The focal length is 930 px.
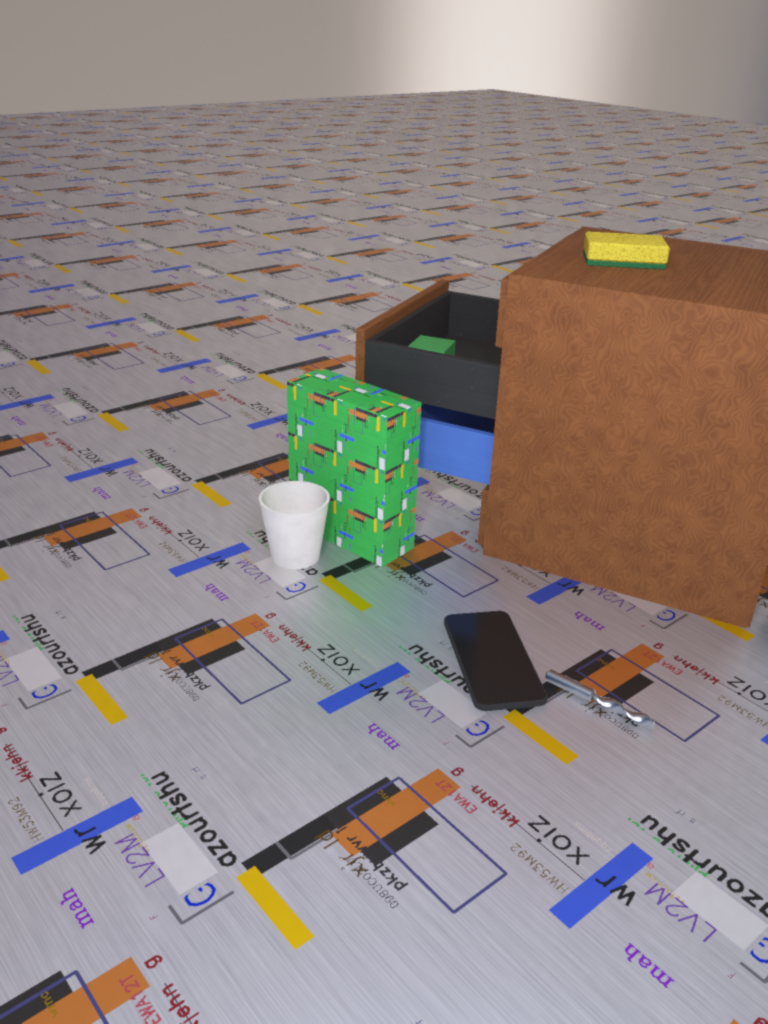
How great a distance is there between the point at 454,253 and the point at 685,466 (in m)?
1.65

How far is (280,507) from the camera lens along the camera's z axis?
1.16 metres

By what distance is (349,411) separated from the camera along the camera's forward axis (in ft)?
3.54

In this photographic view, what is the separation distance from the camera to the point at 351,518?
3.756 feet

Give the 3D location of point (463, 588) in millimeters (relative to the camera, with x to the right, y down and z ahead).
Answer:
(94, 91, 1106)

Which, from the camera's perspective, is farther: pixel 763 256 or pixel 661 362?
pixel 763 256

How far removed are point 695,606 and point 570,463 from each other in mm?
219

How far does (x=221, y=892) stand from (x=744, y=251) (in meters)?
0.92

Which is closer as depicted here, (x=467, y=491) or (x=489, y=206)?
(x=467, y=491)

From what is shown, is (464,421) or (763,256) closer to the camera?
(763,256)

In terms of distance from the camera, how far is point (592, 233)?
1.07 metres

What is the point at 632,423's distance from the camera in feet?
3.31

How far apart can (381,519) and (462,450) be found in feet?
0.43

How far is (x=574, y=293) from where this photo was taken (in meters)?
0.98

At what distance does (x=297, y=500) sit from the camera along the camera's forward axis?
3.801 feet

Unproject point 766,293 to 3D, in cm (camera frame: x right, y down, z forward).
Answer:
(39.5, -22.6, 96.3)

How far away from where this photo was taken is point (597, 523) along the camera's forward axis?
3.544ft

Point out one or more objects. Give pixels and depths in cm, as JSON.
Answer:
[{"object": "cup", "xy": [294, 529], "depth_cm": 109.3}, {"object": "phone", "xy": [494, 661], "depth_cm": 97.4}]
